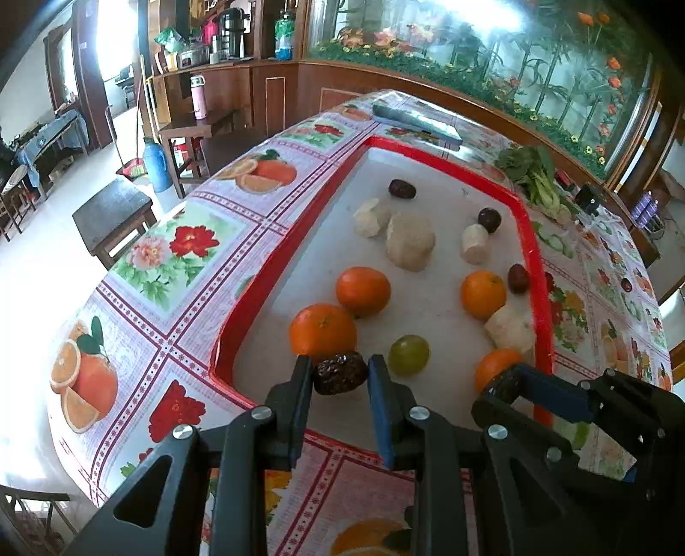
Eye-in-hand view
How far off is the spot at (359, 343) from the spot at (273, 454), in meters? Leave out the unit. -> 0.10
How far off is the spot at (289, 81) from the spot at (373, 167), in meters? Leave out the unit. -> 1.24
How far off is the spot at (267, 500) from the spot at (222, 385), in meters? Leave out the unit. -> 0.07
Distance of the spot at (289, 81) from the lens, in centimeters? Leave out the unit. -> 101
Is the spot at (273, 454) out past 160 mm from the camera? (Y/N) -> N
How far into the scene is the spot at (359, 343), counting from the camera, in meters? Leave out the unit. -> 0.16
